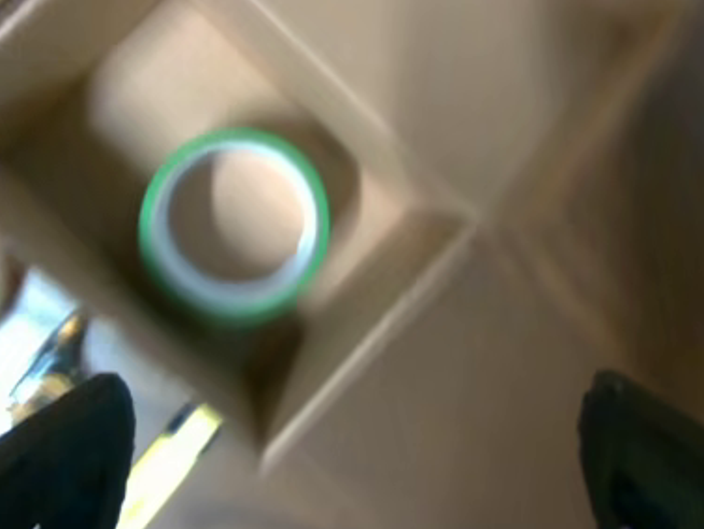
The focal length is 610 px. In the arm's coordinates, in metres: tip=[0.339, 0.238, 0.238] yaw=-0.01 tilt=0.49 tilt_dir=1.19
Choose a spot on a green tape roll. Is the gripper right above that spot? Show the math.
Green tape roll: pixel (241, 303)
Where the gripper would land: (270, 272)
Offset right in the image ~ -0.015 m
Offset up in the image ~ -0.014 m
Image right, in the arm's axes = (cos(yaw), sin(yaw)) = (cos(-0.01), sin(-0.01)) = (1.000, -0.010)
Image up, in the arm's axes = (-sin(yaw), cos(yaw)) = (0.010, 1.000)
Move = offset right * image right + offset up * image up = -0.015 * (1.000, -0.010) + (-0.014) * (0.010, 1.000) = (-0.015, -0.014) m
New position = tip + move = (0.339, 0.238) + (-0.015, -0.014) = (0.324, 0.224) m
Length of the move = sqrt((-0.015)**2 + (-0.014)**2) = 0.021 m
Lined up (within 0.02 m)? 0.021 >= 0.02, so no
